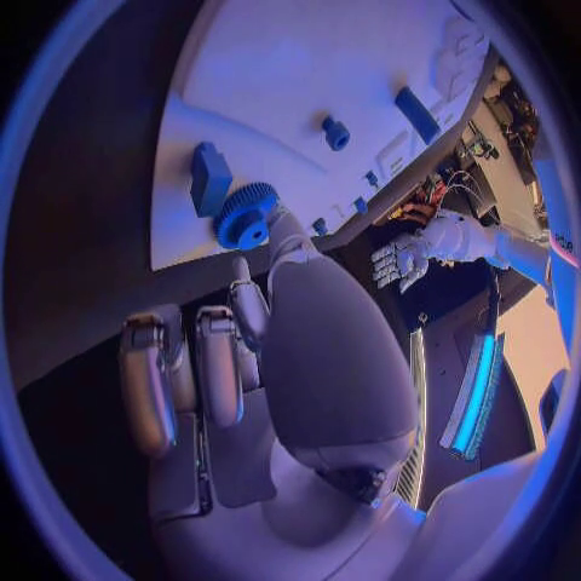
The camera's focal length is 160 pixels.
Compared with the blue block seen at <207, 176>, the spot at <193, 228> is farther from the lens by 5.1 cm.
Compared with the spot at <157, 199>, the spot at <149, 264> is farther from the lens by 4.0 cm.
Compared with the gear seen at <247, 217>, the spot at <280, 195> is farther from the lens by 2.6 cm.
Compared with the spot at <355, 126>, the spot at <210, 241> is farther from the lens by 4.4 cm.
